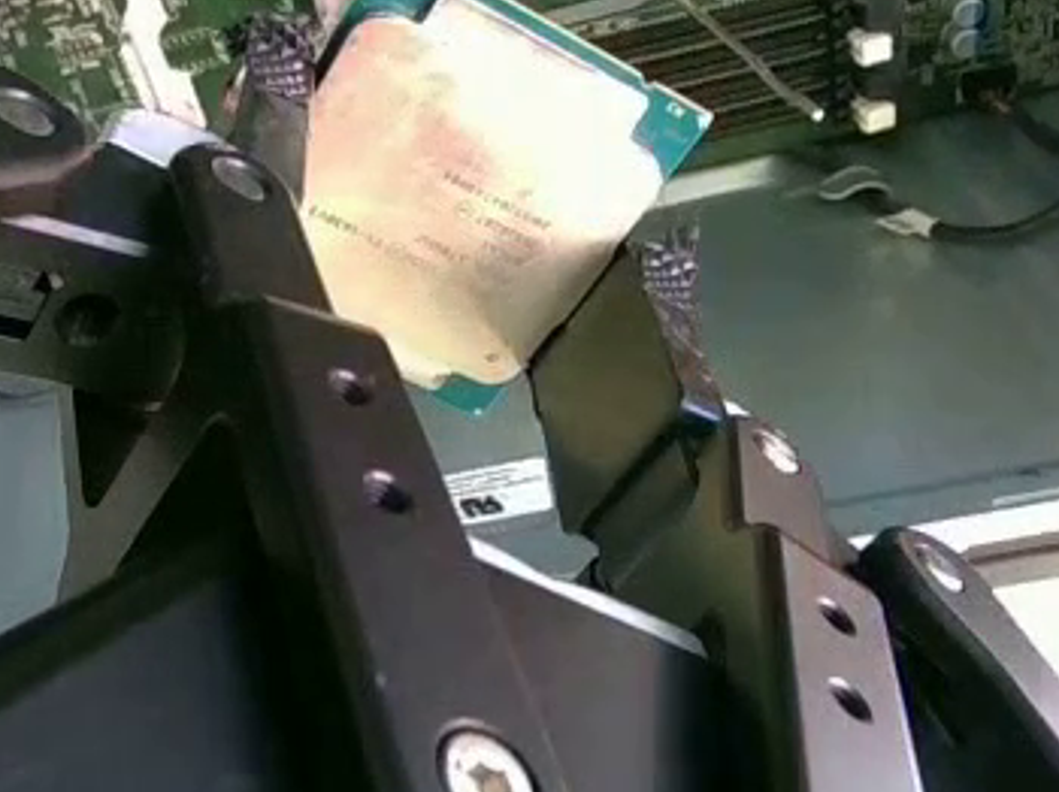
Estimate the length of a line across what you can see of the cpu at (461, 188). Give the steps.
Real size ≈ 4.0 cm
Edge pixels: (310, 101), (601, 269)
Size in pixels = √((601 − 310)² + (269 − 101)²) = 336 px
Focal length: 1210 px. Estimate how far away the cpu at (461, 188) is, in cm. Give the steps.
Distance from the camera = focal length × real size ÷ size in pixels = 1210 × 4.0 ÷ 336 = 14.4 cm
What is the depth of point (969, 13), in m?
0.304
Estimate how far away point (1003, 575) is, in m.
0.215
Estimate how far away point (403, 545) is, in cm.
7.5
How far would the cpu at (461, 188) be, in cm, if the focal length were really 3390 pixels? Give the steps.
Distance from the camera = focal length × real size ÷ size in pixels = 3390 × 4.0 ÷ 336 = 40.4 cm
